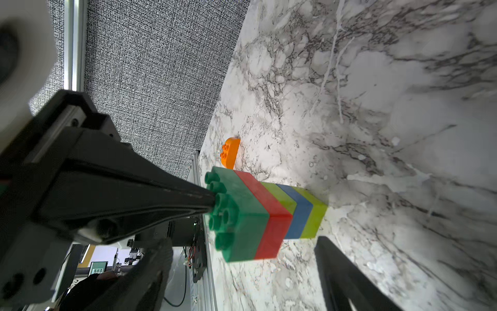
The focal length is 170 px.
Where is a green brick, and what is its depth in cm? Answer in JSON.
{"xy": [241, 216], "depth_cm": 9.8}
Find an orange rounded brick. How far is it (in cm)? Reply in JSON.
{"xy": [229, 152], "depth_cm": 34.8}
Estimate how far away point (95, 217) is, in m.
0.088
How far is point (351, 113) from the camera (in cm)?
15.3
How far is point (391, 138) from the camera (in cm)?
12.2
